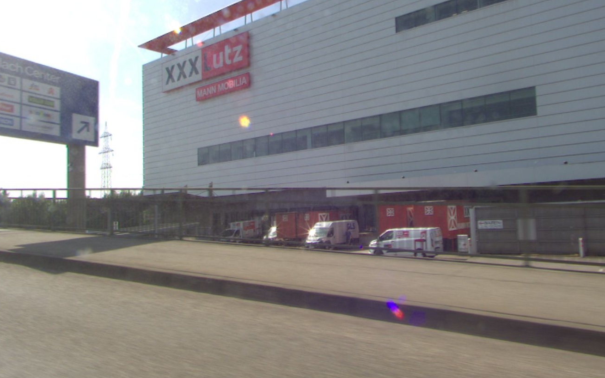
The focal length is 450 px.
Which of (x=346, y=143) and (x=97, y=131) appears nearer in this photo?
(x=97, y=131)

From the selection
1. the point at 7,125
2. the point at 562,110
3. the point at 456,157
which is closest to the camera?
the point at 7,125

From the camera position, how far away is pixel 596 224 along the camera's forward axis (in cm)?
2549

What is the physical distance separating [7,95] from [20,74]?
2.21 ft

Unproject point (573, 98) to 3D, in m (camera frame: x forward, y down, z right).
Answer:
(36.25, -7.07, 21.98)

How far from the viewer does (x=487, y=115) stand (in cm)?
4029

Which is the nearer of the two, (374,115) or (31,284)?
(31,284)

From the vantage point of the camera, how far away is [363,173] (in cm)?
4803

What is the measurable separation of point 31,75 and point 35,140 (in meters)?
1.69

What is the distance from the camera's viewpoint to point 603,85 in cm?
3499

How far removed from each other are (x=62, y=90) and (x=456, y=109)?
1471 inches

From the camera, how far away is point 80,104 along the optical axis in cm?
1358

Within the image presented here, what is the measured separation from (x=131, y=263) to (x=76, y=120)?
7.59 meters

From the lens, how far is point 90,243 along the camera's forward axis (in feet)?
33.7

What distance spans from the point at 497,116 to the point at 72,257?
128ft

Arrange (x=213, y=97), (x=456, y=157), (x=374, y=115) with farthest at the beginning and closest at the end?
(x=213, y=97) → (x=374, y=115) → (x=456, y=157)

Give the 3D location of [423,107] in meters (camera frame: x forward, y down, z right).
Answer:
(44.11, -7.62, 11.87)

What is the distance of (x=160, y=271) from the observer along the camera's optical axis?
6.95 metres

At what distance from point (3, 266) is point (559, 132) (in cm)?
3927

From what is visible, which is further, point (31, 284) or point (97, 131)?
point (97, 131)

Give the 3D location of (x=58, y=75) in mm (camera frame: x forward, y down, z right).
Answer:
(13052, -3114, -6946)

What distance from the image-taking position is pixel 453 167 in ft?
138

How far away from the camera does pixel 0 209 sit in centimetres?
1477
